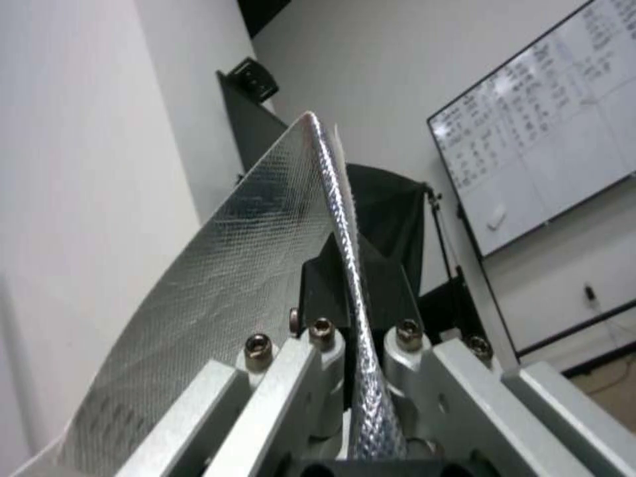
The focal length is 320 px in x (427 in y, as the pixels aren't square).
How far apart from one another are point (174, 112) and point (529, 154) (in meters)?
2.241

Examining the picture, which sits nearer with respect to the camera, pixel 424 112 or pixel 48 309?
pixel 48 309

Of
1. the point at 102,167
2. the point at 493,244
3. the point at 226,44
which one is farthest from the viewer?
the point at 493,244

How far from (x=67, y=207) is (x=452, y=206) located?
8.098ft

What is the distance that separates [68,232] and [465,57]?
271.6cm

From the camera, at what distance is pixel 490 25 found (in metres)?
2.483

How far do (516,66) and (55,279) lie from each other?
2750 mm

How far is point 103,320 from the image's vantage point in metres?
1.077

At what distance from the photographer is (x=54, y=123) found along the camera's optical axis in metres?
1.155

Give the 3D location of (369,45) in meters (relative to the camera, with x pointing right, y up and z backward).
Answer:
(0.431, 1.287, -2.814)

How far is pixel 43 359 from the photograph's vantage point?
1.192 m

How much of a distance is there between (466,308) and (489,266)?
1.184 ft

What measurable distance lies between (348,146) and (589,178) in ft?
5.667

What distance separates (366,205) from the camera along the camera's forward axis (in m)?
1.313

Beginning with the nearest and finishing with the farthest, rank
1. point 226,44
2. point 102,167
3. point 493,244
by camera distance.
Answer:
point 102,167 → point 226,44 → point 493,244

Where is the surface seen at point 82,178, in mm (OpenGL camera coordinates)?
(-829, 163, -1110)

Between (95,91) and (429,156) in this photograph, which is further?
(429,156)

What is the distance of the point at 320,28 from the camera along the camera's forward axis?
297.0 cm

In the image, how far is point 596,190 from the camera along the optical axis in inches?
81.87

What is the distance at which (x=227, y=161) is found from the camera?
1178 millimetres

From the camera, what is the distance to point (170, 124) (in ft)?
3.209

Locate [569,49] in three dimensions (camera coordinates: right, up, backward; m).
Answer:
(1.641, 0.949, -2.104)

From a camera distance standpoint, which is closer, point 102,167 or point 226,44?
point 102,167
